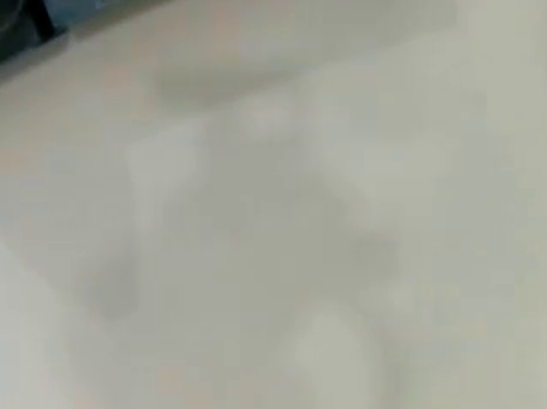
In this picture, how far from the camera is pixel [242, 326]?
37.7 centimeters
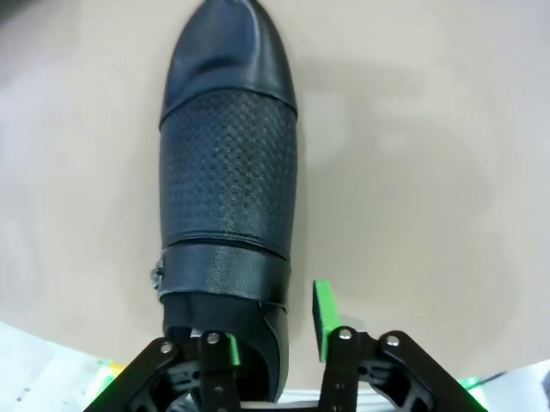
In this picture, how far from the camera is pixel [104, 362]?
49.5 centimeters
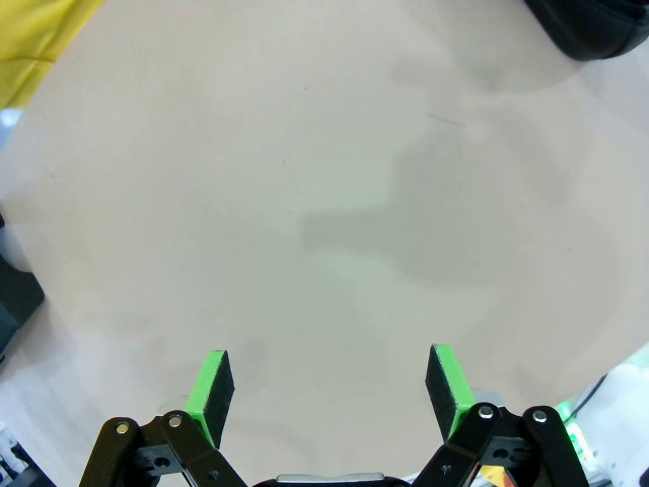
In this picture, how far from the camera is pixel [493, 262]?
27.5 centimeters
